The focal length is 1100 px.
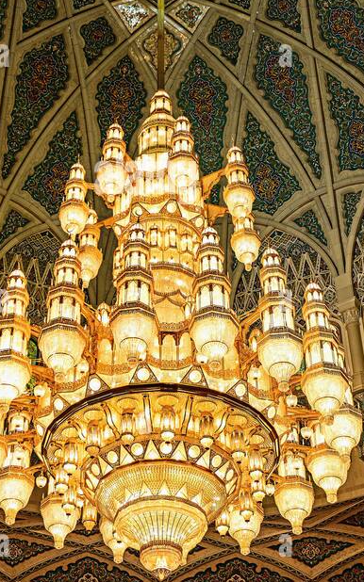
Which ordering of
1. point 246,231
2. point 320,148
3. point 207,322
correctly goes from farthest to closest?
point 320,148 > point 246,231 > point 207,322

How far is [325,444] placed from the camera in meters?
7.94

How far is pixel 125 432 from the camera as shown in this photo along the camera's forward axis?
7.58 m

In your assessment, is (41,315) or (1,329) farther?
(41,315)

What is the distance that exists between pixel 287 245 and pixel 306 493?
20.8 ft

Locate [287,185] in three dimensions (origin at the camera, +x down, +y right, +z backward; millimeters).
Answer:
(-1361, 1345, -14090)

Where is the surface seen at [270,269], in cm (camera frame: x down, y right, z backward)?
(-17, 68, -857)

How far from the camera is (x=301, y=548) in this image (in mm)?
12782

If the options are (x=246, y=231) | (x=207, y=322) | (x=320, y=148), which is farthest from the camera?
(x=320, y=148)

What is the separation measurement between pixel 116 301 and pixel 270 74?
7025 millimetres

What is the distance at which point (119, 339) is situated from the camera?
7587mm

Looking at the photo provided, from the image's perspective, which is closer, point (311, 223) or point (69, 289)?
point (69, 289)

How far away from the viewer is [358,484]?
39.7 ft

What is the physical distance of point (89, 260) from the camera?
30.3 feet

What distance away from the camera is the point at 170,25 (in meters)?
14.3

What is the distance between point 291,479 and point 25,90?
7646mm

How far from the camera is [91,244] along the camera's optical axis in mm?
9394

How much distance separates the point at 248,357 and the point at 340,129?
6.20 m

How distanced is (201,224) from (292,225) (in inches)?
197

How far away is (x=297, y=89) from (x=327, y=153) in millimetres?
901

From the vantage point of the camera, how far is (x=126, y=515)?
7.56 meters

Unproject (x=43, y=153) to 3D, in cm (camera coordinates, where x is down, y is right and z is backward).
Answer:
(-177, -178, -1409)

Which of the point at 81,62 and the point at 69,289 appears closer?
the point at 69,289
